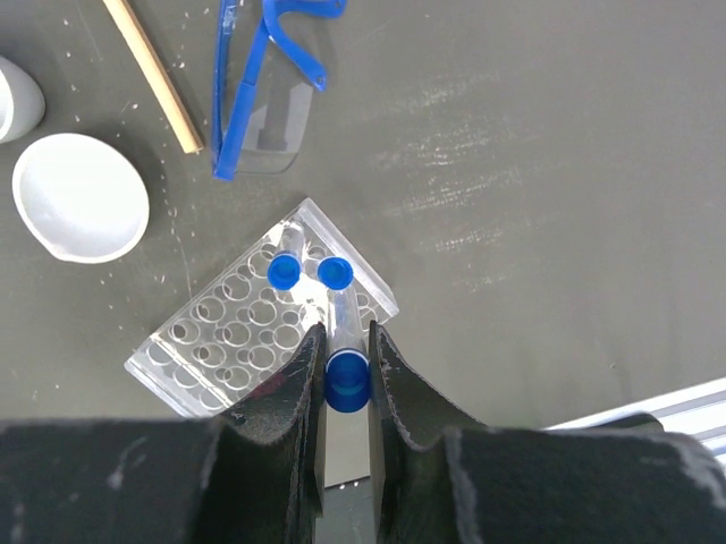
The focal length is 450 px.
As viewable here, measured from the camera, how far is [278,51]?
22.6cm

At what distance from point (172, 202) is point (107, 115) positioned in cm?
5.4

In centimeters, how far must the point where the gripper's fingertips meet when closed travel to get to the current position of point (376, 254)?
12.0

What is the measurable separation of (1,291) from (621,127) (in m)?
0.37

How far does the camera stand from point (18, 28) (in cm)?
21.8

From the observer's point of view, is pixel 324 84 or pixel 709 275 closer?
pixel 324 84

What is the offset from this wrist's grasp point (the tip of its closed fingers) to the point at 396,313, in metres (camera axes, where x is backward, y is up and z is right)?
(-0.122, -0.003, 0.024)

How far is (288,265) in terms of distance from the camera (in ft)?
0.59

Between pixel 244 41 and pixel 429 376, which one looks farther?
pixel 429 376

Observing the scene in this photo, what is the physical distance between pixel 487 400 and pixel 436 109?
0.19 m

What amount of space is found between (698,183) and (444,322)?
0.17 metres

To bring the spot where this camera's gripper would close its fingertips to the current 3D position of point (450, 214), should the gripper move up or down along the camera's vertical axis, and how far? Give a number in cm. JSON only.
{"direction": "up", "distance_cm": 5.6}

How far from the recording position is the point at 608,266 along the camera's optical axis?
27.5 centimetres

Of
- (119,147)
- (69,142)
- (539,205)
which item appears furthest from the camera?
(539,205)

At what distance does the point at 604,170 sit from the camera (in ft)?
0.84

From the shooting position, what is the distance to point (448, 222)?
261mm

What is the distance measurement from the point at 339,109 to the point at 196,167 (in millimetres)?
84

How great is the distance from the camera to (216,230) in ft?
0.83

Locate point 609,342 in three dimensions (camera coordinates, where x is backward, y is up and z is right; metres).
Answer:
(-0.292, -0.044, 0.163)

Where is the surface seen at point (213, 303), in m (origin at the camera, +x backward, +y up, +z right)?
(-0.267, -0.017, -0.090)

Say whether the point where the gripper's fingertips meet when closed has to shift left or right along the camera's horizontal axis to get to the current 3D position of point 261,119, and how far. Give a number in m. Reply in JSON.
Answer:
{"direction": "left", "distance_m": 0.050}

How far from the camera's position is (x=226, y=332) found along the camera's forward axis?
27.4 cm

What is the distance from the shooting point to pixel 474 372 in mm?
293

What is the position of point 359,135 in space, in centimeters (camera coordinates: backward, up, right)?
(-24.3, 7.7, -0.2)

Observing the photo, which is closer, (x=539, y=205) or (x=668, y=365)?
(x=539, y=205)

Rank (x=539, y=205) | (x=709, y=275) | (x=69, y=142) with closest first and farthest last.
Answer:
1. (x=69, y=142)
2. (x=539, y=205)
3. (x=709, y=275)

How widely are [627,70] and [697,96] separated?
1.75 inches
